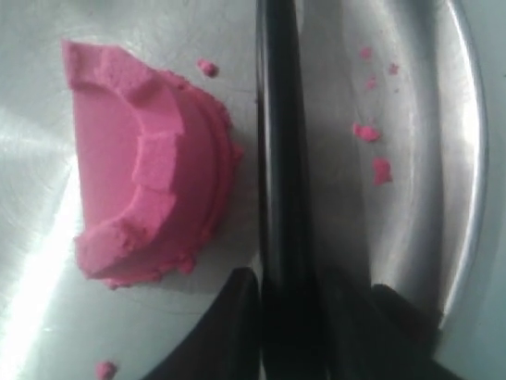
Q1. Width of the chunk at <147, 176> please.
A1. 5.0 cm

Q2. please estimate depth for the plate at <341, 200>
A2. 15.2 cm

